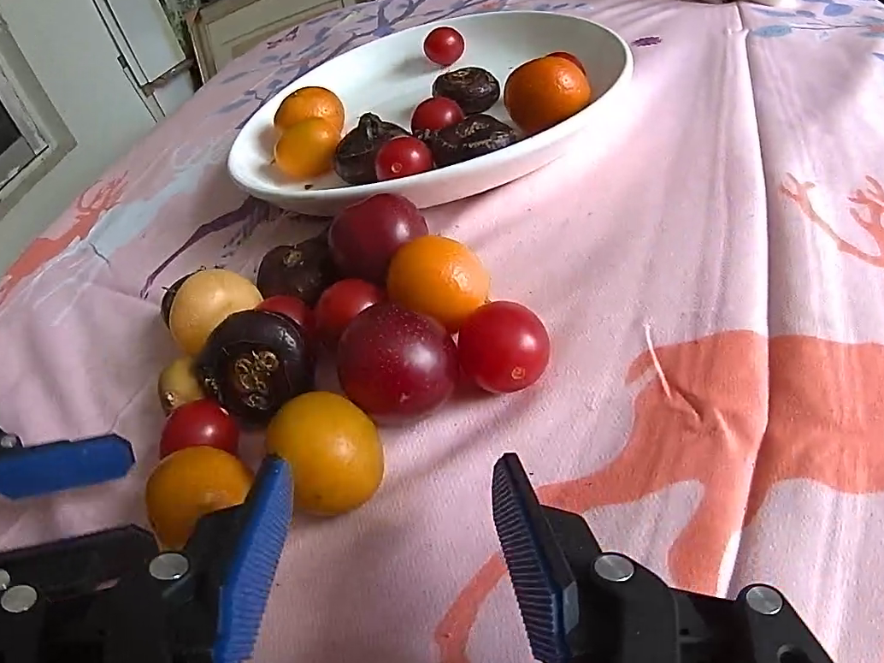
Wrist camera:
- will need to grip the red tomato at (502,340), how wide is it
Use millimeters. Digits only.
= 28
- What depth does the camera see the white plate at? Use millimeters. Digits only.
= 381
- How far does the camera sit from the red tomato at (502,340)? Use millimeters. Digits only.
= 157
